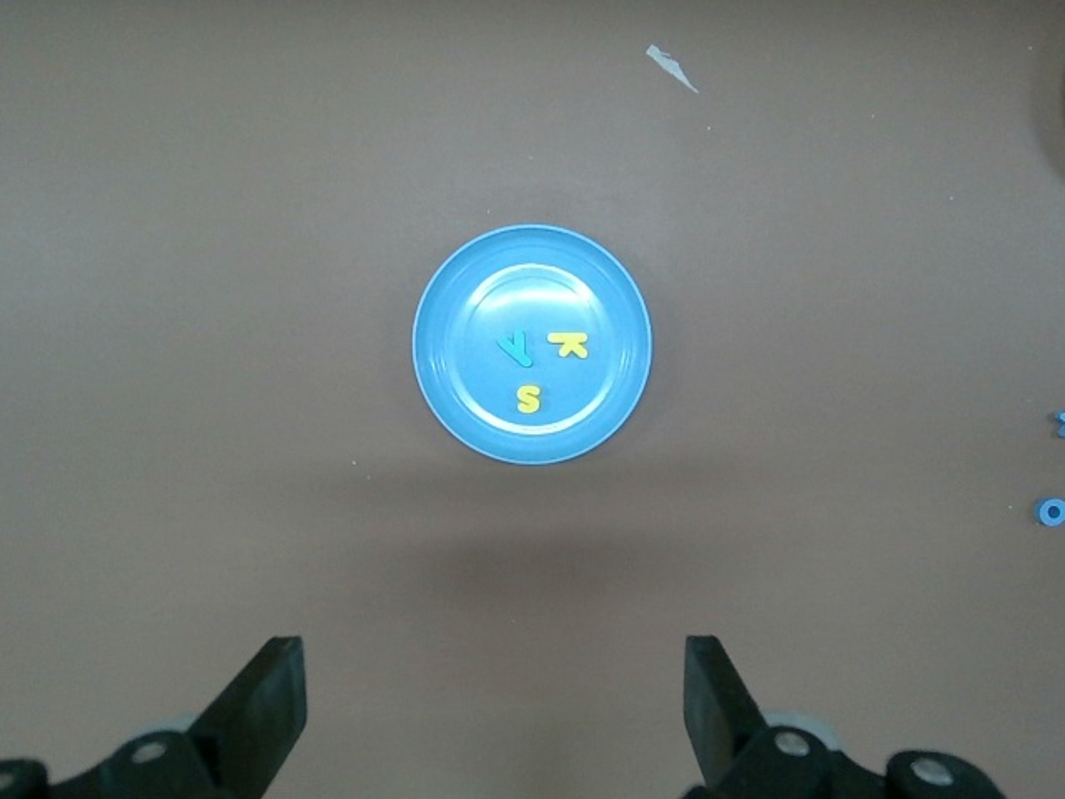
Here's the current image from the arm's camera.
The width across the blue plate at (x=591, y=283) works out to 19.9cm.
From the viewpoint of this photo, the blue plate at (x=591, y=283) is 54.1cm away.
